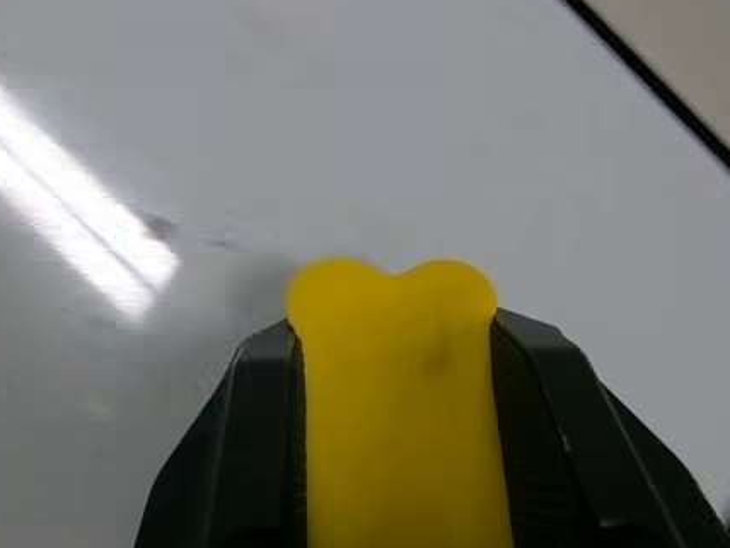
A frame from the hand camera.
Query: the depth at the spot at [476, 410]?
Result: 88 millimeters.
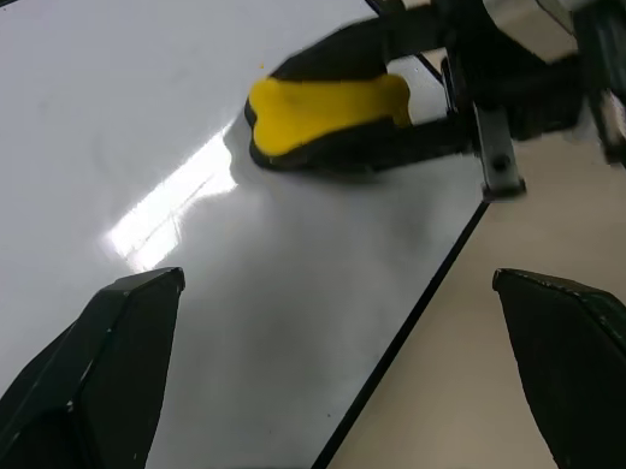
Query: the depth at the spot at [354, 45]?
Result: 166 millimeters.
